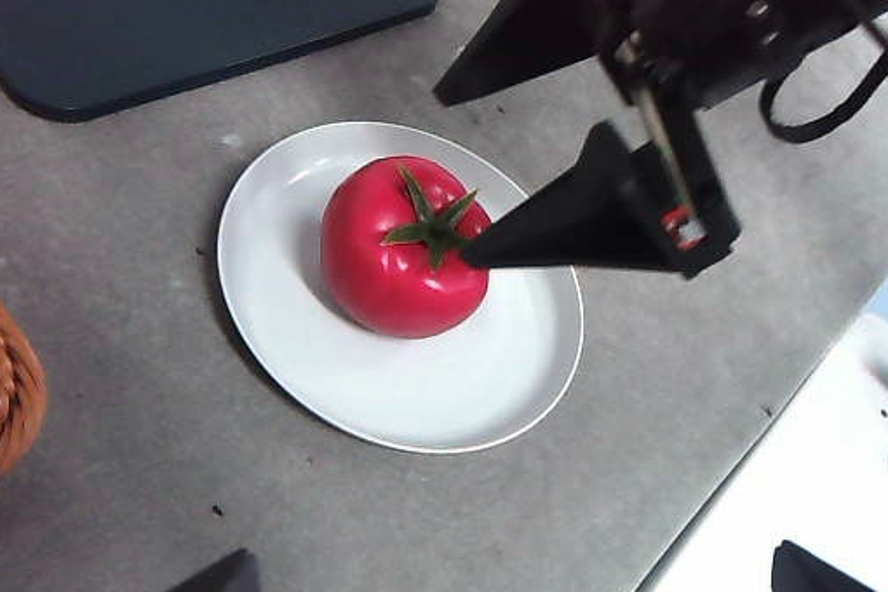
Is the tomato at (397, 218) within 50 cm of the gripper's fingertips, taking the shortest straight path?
yes
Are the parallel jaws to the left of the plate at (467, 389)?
no
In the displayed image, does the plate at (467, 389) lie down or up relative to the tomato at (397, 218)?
down
